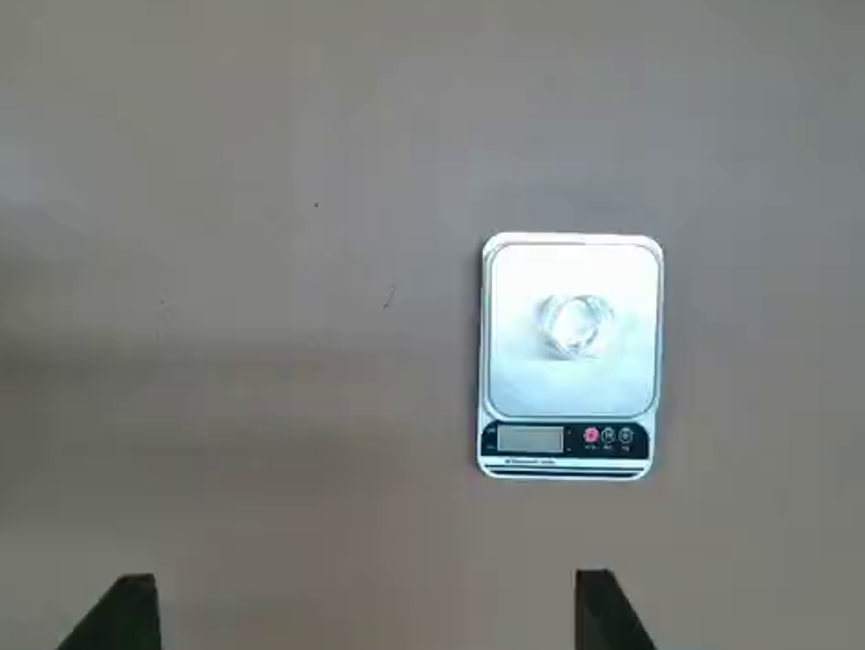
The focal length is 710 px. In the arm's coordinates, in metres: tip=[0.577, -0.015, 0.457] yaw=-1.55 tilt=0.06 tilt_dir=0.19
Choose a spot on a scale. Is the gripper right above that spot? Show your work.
Scale: at (569, 343)
Spot straight below the gripper: (409, 359)
Error right in the picture ≈ 0.128 m
Error up in the picture ≈ 0.015 m
Picture right, in the arm's axes = (cos(yaw), sin(yaw)) = (cos(-1.55), sin(-1.55)) = (0.021, -1.000)
Picture up, in the arm's axes = (-sin(yaw), cos(yaw)) = (1.000, 0.021)
Move = error right · picture right + error up · picture up = 0.128 · (0.021, -1.000) + 0.015 · (1.000, 0.021) = (0.018, -0.128) m
Goal = tip + move = (0.577, -0.015) + (0.018, -0.128) = (0.595, -0.143) m
Distance to move = √(0.018² + (-0.128)²) = 0.129 m
Lined up (within 0.02 m)? 0.129 ≥ 0.02, so no
